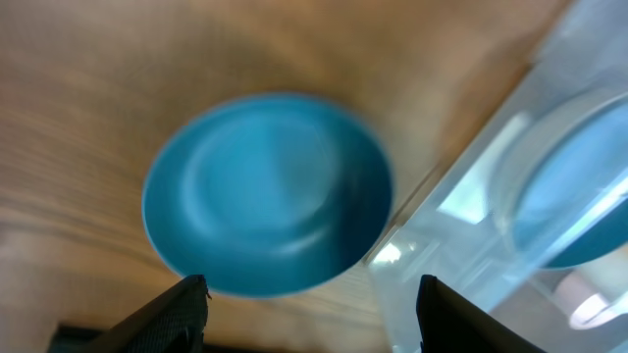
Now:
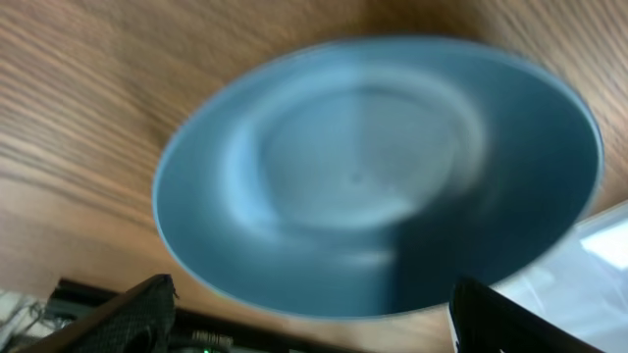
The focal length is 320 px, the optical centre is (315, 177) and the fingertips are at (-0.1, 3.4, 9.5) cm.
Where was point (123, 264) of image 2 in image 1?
[117, 296]
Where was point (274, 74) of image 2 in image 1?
[201, 125]
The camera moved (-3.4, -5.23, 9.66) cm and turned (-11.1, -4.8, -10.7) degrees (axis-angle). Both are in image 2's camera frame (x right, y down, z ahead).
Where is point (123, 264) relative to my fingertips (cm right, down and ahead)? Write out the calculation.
Same point in image 1: (117, 296)
Lens distortion: small
Corrected for the turn = (117, 296) rotated by (11.1, 4.8, 10.7) degrees = (148, 193)
Parallax in y = 193 - 264 = -71 px
Pixels from centre = 193 - 177 = 16 px
Depth = (focal length × move down - pixels from centre × move ahead) / parallax = (320 × (-5.23) - 16 × 9.66) / (-71) = (-1673.6 - 154.56) / (-71) = -1828.16 / (-71) = 25.7 cm
Right of the camera ≈ -15.7 cm
Down from the camera ≈ 7.1 cm
From the fingertips = (right, down, depth) - fingertips = (-15.7, 7.1, 25.7) - (-0.1, 3.4, 9.5) = (-15.6, 3.7, 16.2) cm
Between the fingers? no
